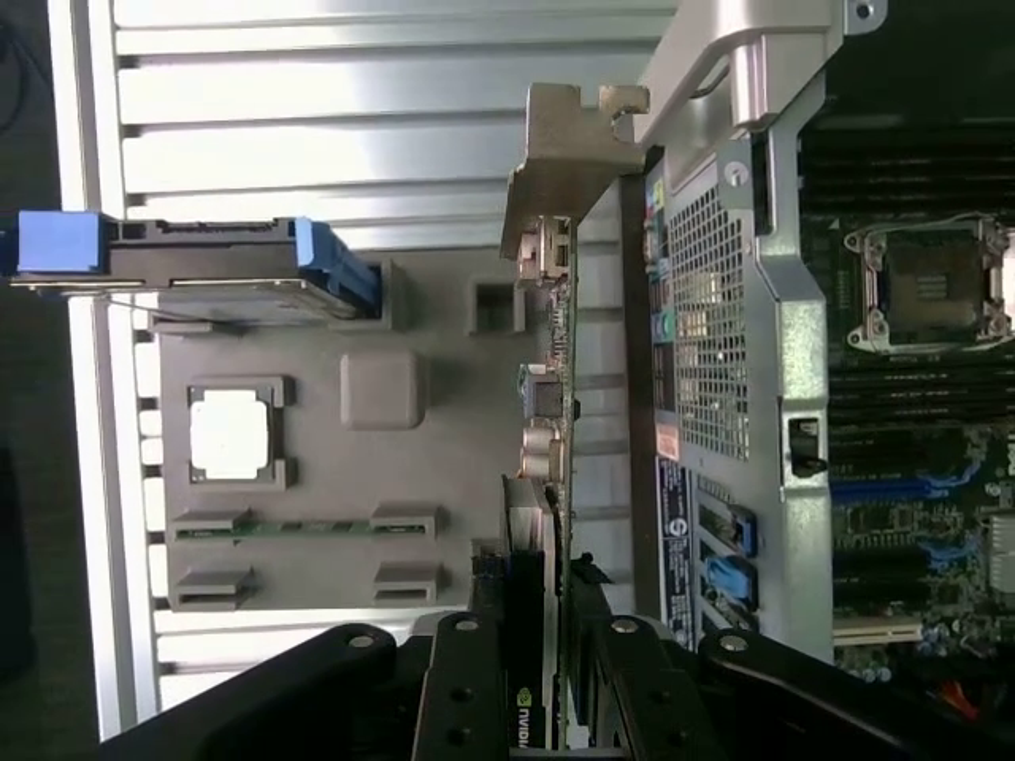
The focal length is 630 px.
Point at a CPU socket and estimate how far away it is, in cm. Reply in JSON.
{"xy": [931, 273], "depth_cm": 35.8}
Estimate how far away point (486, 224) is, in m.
0.370
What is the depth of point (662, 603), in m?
0.362
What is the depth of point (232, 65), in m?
0.364
